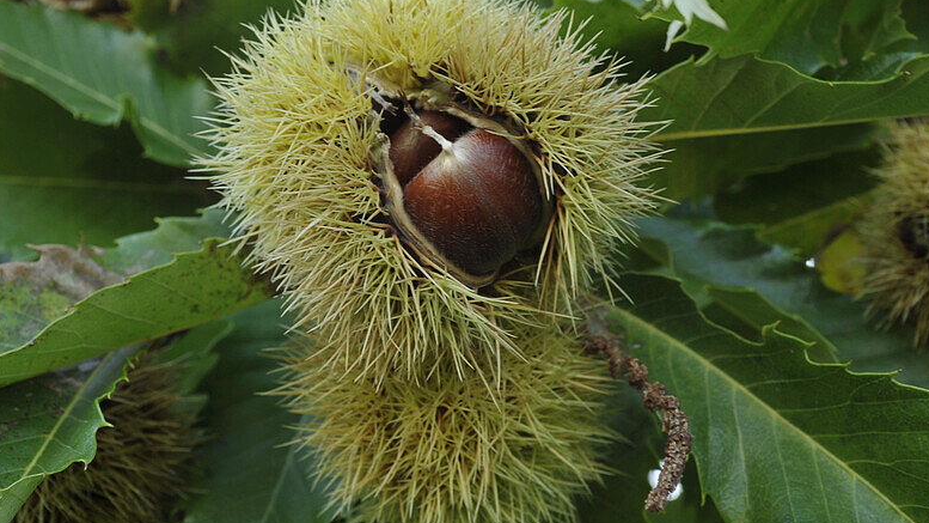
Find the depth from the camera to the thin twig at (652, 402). The depth is 15.9 centimeters.
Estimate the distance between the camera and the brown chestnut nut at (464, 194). Around 15.2 centimeters.
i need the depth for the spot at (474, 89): Estimated at 15.8 centimeters.
